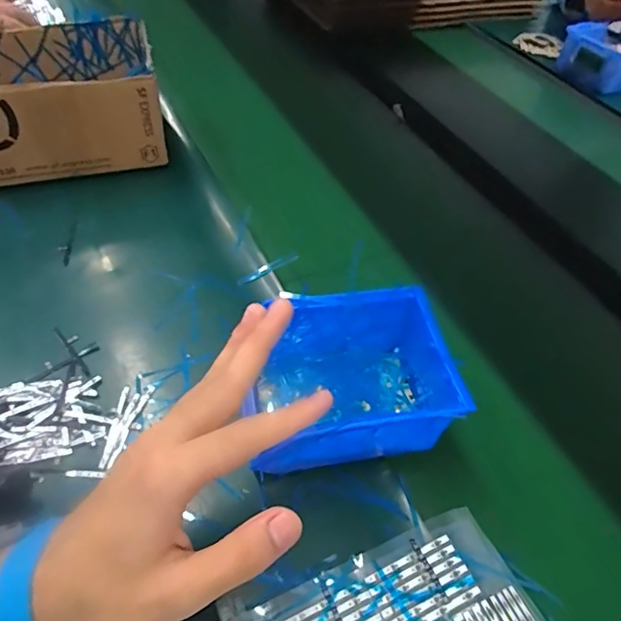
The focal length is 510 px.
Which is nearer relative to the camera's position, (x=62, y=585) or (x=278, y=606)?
(x=62, y=585)

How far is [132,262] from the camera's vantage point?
0.48 meters

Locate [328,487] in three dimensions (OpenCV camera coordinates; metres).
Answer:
(0.012, 0.120, 0.344)

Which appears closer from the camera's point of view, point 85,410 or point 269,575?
point 269,575

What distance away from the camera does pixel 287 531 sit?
23.2 cm

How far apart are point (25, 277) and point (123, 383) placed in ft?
0.51

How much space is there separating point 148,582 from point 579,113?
3.093 feet

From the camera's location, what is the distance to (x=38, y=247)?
0.48 m

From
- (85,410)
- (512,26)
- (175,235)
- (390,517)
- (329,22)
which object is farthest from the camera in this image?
(512,26)

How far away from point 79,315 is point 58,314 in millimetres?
18

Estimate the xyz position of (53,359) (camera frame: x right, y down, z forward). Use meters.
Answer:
(-0.203, 0.039, 0.402)

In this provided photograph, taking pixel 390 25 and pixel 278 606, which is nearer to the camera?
pixel 278 606

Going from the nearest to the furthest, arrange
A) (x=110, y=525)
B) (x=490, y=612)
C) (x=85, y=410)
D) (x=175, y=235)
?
(x=110, y=525), (x=490, y=612), (x=85, y=410), (x=175, y=235)

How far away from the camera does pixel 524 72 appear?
3.020 ft

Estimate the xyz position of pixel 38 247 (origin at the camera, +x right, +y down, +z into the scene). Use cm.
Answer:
(-25.9, -6.0, 48.2)

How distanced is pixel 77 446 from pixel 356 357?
0.690 feet

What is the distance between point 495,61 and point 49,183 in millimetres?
804

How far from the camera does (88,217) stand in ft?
1.71

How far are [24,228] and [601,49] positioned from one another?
2.833 feet

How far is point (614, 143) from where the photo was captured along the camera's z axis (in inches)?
31.94

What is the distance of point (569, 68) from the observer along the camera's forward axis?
85.7cm

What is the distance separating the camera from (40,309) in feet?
1.43

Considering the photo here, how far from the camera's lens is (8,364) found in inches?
15.59
